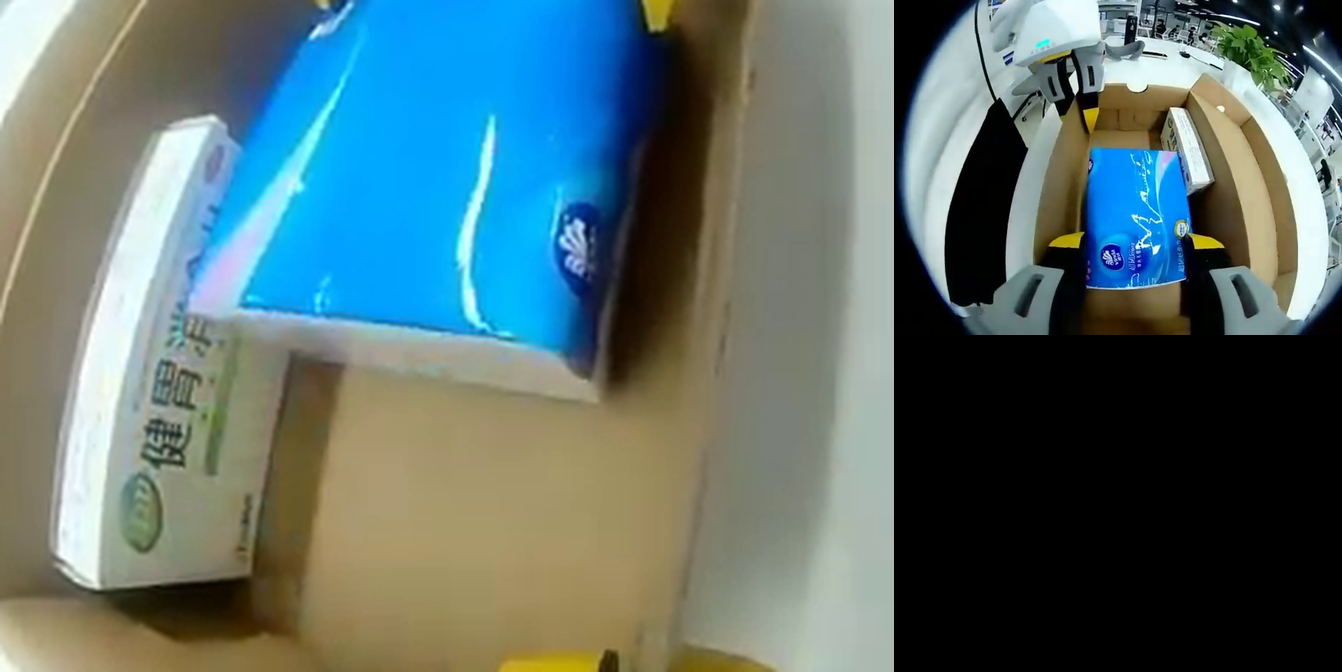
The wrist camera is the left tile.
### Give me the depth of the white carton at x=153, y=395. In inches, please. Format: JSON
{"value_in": 5.2}

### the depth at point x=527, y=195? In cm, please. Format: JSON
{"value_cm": 10.3}

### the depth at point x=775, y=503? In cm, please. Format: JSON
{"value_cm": 12.5}

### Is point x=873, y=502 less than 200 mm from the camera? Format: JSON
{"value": true}

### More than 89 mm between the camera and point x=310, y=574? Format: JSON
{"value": true}

